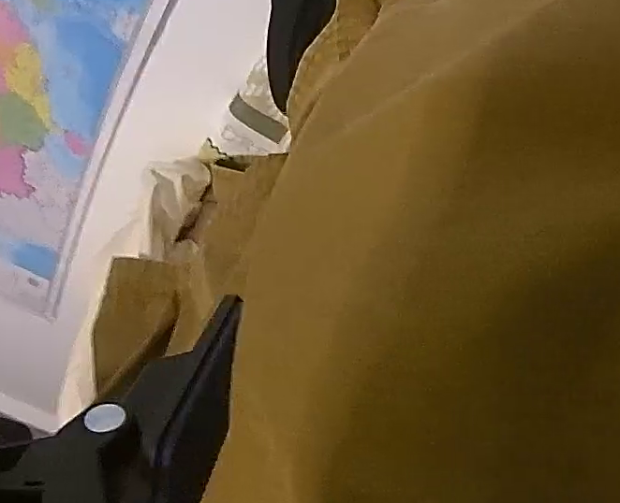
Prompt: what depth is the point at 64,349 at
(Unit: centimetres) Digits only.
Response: 113.0

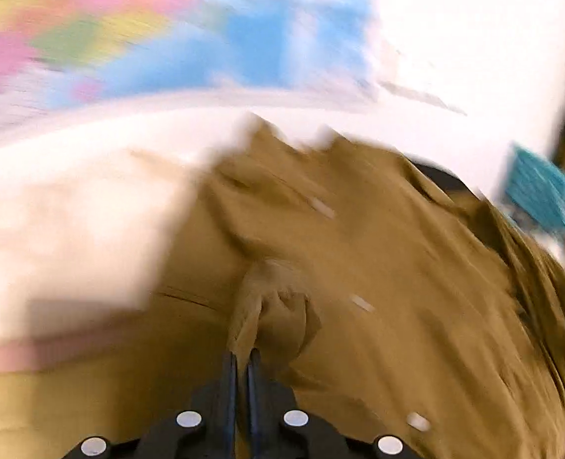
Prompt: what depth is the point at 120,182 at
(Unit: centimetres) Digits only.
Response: 28.4

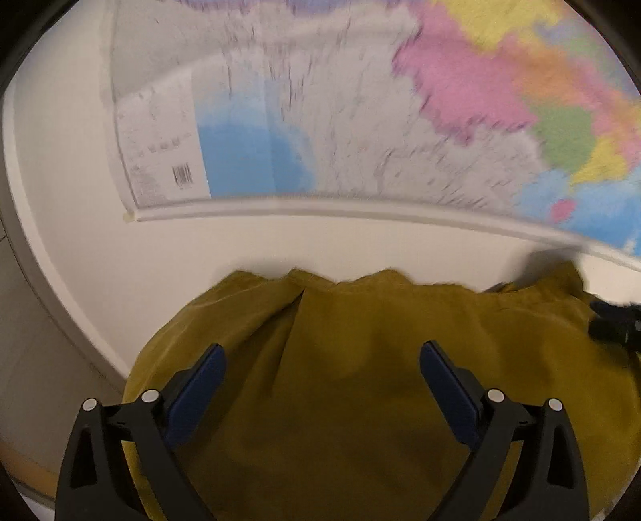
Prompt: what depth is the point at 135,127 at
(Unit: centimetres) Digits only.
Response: 17.7

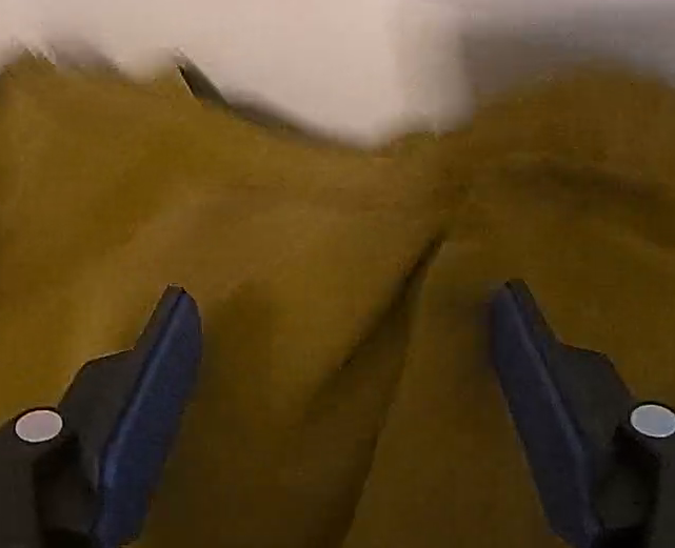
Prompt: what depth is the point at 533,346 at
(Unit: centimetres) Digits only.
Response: 10.2

